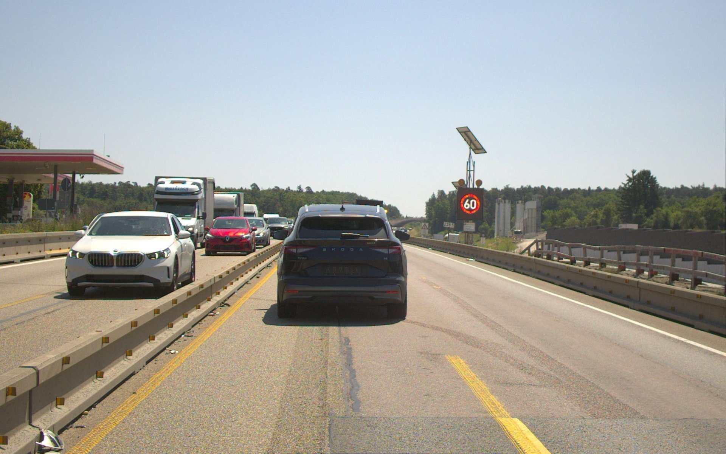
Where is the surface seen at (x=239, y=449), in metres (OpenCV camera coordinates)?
(-0.78, 1.44, 8.29)

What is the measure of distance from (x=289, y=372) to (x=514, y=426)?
3.40 meters

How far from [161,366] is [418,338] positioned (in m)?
3.99

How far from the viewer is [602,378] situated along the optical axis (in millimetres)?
12126

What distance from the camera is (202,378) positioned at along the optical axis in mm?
11821

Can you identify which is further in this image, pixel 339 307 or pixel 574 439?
pixel 339 307

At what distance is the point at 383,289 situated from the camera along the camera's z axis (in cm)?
1673

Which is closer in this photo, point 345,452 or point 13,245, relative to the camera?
point 345,452

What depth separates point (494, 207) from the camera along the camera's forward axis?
216ft

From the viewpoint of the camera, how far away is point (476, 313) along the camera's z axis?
19.6 m

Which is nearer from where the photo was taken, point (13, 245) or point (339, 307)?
point (339, 307)

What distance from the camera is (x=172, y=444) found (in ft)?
27.5

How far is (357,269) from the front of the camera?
55.1 feet

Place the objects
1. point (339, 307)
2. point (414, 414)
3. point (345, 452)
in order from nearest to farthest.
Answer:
point (345, 452) < point (414, 414) < point (339, 307)

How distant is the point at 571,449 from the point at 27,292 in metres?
16.8

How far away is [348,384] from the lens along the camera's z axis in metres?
11.5

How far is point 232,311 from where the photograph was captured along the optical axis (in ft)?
64.8

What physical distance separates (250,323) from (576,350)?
16.1ft

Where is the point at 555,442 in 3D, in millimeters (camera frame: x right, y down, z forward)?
(1308, 1464, 8687)

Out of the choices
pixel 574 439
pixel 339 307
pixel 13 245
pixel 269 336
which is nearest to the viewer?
pixel 574 439

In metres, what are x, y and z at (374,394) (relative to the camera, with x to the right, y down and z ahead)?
(0.12, 1.44, 10.92)

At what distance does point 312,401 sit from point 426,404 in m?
0.91

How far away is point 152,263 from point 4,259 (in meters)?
12.4
